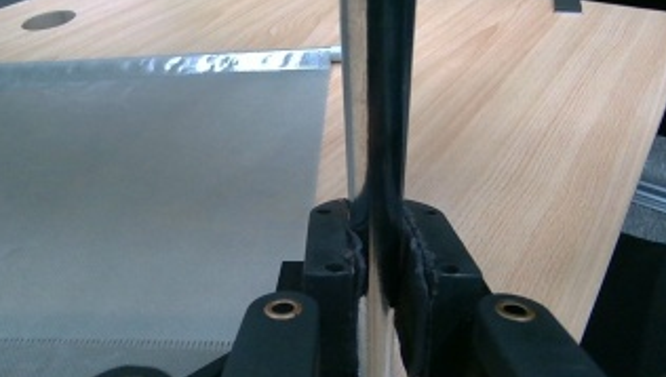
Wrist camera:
The distance of point (658,163) from the upright corner post @ (357,87) is about 1440 millimeters.
The depth of the upright corner post @ (357,87) is 73 millimeters.
Along the camera's viewing axis, point (302,133) is 276 millimeters out.
In this image, the depth of point (289,43) is roughly 375 millimeters.
The camera depth at point (658,163) is 1223 millimeters.
Between point (346,224) and point (508,83), the distance is 252 millimeters.
Judging by eye, point (595,173) is 233 millimeters from the camera.
